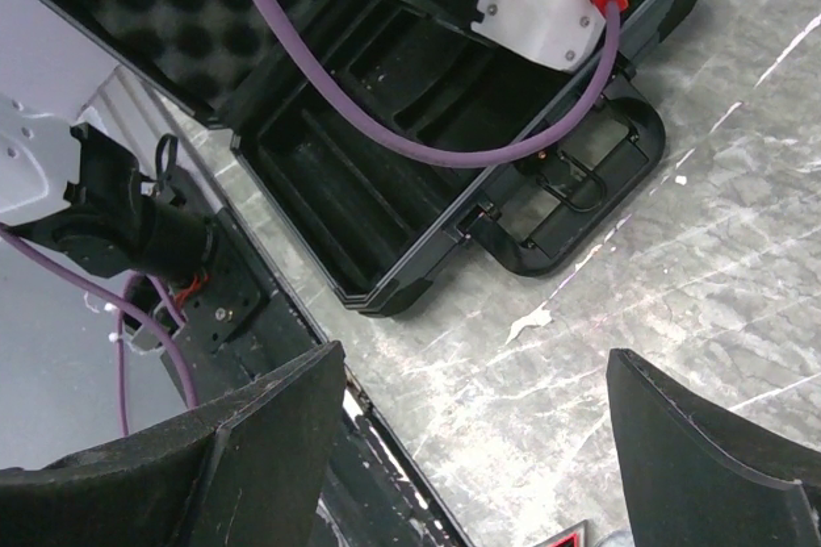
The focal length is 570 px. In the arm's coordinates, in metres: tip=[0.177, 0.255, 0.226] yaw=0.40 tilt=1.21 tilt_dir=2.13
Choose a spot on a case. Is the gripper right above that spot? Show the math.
Case: pixel (381, 211)
Going straight down, the gripper lands at: (629, 419)
Offset right in the image ≈ -0.166 m
Offset up in the image ≈ 0.154 m
Image right, in the arm's axes = (cos(yaw), sin(yaw)) = (cos(0.40), sin(0.40)) = (0.921, 0.389)
Image up, in the arm's axes = (-sin(yaw), cos(yaw)) = (-0.389, 0.921)
Move = offset right × image right + offset up × image up = -0.166 × (0.921, 0.389) + 0.154 × (-0.389, 0.921) = (-0.213, 0.077) m
New position = tip + move = (0.177, 0.255) + (-0.213, 0.077) = (-0.036, 0.332) m
Length of the move = √((-0.213)² + 0.077²) = 0.226 m
Lined up (within 0.02 m)? 0.226 ≥ 0.02, so no
